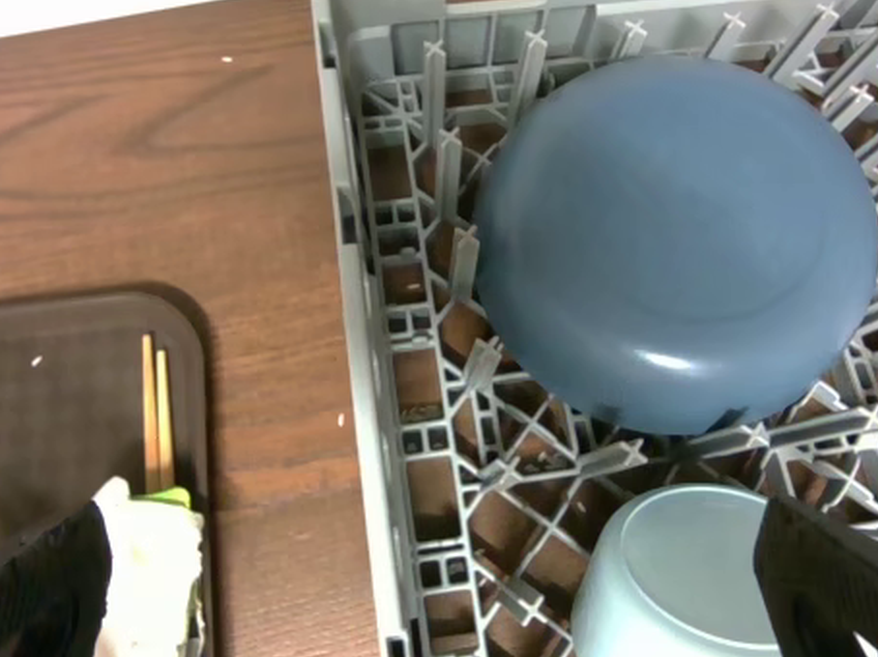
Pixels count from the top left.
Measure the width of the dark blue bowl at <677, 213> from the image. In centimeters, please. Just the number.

17.9

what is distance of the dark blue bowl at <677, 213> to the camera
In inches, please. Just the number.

11.1

